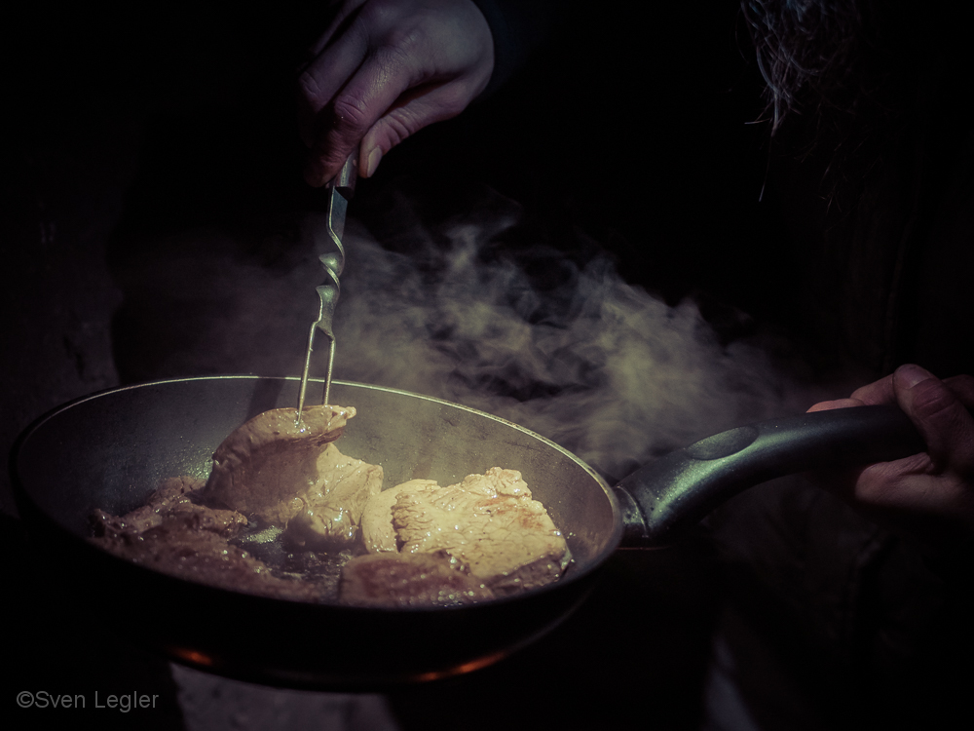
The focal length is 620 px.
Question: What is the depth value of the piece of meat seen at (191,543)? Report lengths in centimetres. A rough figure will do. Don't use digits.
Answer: Twenty-eight centimetres

